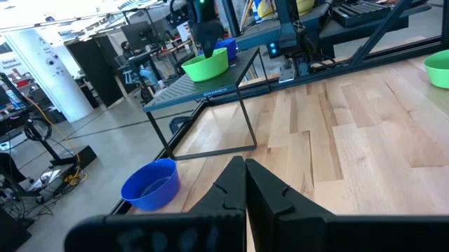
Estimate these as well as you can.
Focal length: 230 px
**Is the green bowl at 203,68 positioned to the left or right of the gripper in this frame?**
left

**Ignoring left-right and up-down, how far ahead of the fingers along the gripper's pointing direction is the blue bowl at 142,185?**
326 mm

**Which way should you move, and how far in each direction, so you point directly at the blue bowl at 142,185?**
194 mm to the left; 231 mm down

